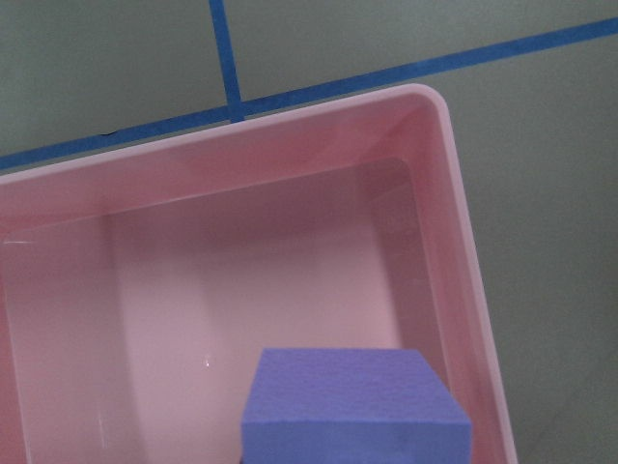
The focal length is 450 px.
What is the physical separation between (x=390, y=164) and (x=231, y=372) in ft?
0.57

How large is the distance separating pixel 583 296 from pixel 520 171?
85 millimetres

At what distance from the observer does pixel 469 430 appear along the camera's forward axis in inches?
5.01

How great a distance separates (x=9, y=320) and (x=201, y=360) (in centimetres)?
15.0

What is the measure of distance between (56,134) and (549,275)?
1.149ft

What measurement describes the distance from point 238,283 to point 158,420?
4.32 inches

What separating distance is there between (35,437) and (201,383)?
0.13 meters

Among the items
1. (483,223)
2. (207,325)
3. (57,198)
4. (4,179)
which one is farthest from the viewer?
(207,325)

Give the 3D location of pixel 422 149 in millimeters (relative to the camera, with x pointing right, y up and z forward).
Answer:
(61, 44, 241)

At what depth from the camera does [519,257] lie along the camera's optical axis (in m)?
0.28

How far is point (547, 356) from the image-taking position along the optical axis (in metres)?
0.27

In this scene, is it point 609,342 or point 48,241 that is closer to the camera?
point 609,342

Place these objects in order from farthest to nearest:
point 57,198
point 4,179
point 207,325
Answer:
1. point 207,325
2. point 57,198
3. point 4,179

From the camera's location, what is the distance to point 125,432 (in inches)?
12.15

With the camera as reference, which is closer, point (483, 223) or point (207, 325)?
point (483, 223)

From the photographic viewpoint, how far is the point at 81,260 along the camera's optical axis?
0.32 metres

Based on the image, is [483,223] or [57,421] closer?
[483,223]

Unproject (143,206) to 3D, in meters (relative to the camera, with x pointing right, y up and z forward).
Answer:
(-0.115, 0.017, 0.310)

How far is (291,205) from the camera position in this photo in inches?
11.59

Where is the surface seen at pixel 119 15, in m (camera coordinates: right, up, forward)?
(-0.137, 0.155, 0.320)

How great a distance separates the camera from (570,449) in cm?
26.9

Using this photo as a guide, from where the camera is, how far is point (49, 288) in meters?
0.32

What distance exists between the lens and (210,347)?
0.987 ft
